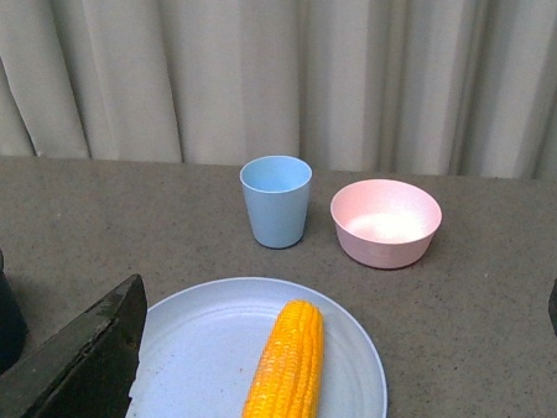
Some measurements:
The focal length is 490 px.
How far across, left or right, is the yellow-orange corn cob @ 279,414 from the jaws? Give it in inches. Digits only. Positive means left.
0.8

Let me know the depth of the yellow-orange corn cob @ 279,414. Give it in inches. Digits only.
12.5

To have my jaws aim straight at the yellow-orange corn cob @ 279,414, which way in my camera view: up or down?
down

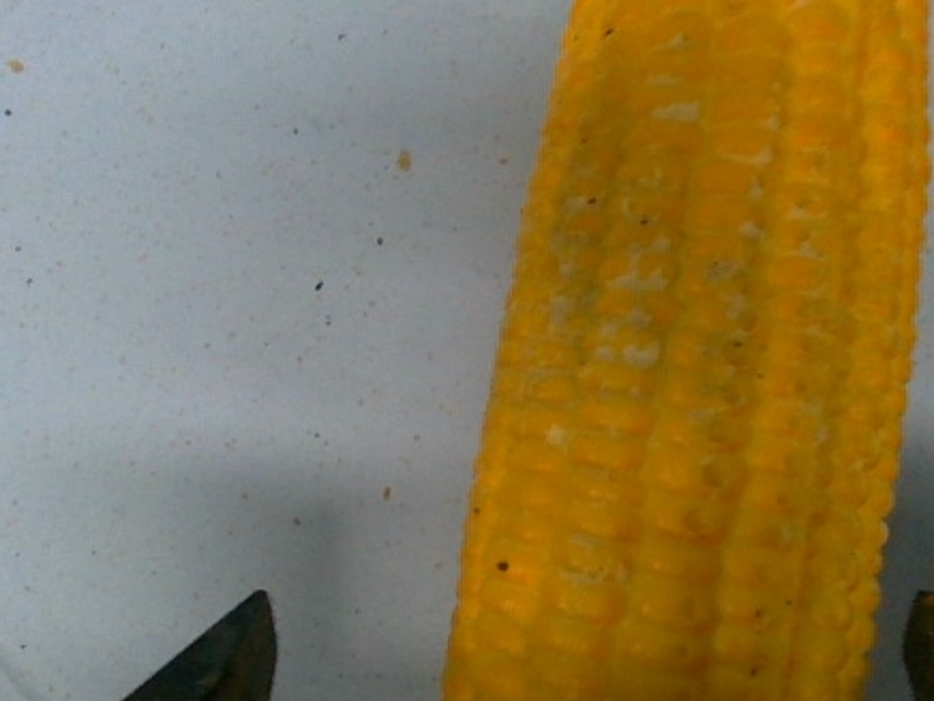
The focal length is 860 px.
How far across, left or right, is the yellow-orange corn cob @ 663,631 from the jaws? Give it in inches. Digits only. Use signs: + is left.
-0.3

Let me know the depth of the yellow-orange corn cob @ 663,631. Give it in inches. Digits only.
3.2

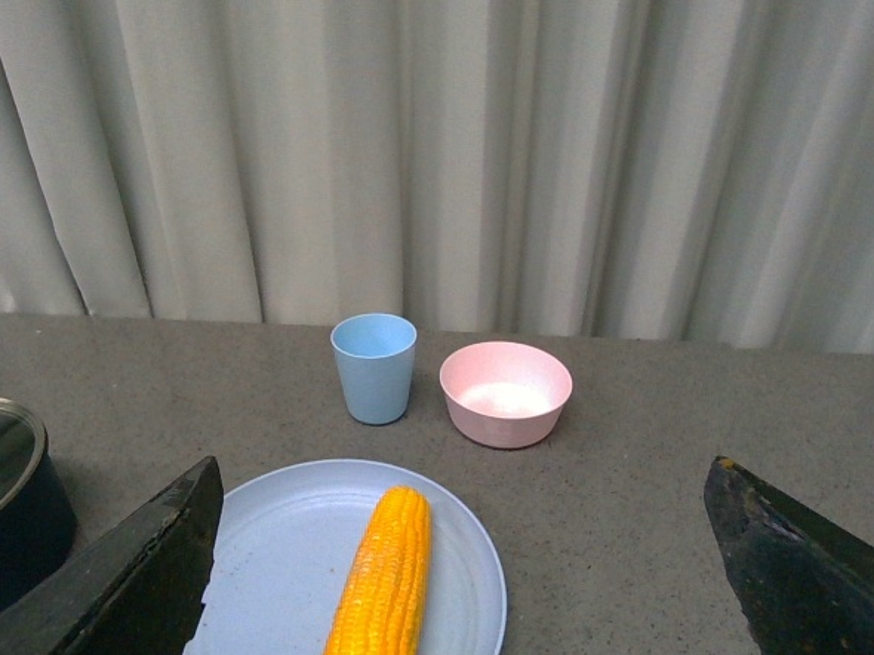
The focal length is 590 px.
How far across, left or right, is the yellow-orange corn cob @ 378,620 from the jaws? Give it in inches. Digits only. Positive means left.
0.9

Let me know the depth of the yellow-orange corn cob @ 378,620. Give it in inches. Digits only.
12.7

